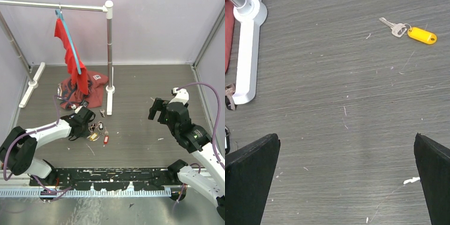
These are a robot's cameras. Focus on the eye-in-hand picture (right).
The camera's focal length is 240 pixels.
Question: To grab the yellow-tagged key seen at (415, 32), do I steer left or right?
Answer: The yellow-tagged key seen at (415, 32)? right.

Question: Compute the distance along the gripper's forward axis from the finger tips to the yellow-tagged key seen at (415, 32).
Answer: I'd say 10.4 inches.

